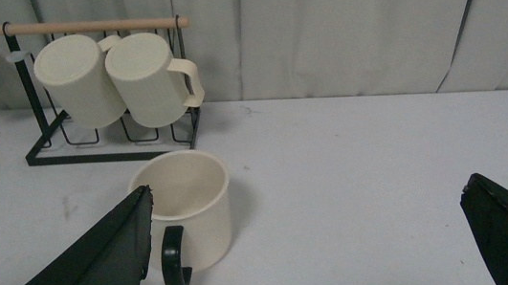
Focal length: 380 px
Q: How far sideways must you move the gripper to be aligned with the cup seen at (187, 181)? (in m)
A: 0.088 m to the left, approximately.
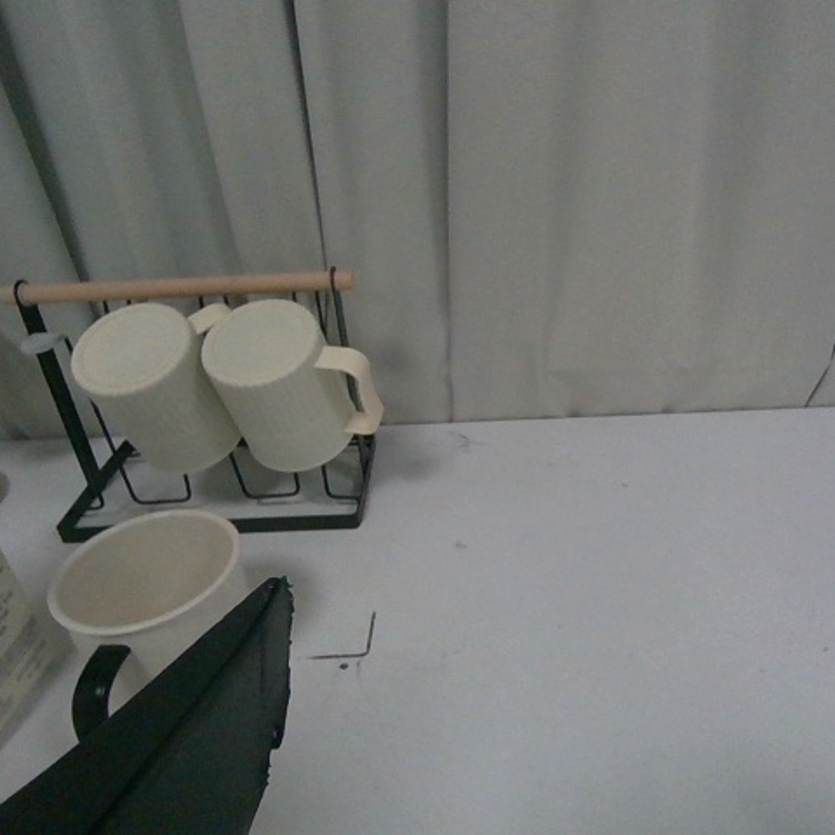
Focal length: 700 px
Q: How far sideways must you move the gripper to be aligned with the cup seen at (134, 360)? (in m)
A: 0.228 m to the left, approximately.
